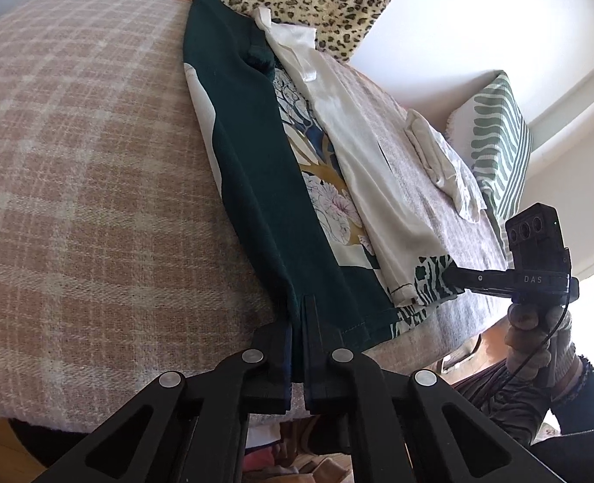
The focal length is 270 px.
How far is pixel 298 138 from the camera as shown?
0.237m

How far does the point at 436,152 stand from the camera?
0.434 m

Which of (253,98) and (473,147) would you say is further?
(473,147)

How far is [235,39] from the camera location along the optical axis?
0.262 m

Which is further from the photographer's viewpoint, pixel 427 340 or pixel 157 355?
pixel 427 340

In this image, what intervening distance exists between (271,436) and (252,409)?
44.6cm

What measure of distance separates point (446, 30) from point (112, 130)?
893 millimetres

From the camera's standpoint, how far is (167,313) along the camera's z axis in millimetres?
112

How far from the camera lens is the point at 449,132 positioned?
80.2cm

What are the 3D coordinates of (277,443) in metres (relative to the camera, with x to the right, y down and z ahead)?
(-0.037, 0.387, 0.403)

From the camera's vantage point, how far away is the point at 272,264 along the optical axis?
14.0 cm

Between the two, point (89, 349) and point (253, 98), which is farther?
point (253, 98)

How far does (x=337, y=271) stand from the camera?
18.2cm

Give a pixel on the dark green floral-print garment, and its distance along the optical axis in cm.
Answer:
(253, 171), 18.3 cm

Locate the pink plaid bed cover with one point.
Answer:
(63,184)

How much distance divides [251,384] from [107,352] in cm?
7.2

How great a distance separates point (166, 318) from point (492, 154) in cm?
100.2

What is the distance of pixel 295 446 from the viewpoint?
42.9cm

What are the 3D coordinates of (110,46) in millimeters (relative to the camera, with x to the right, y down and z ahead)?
(-184, -190, 159)
